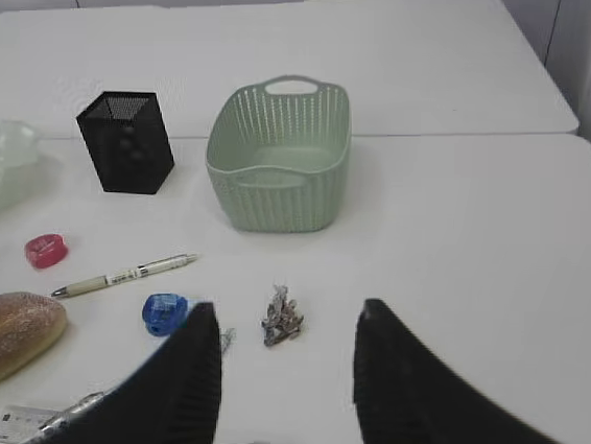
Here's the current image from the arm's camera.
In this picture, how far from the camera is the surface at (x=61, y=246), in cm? 56.5 centimeters from the camera.
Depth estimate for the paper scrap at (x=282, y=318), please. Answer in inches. 18.3 inches or so.
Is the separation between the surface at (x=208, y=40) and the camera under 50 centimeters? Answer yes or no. no
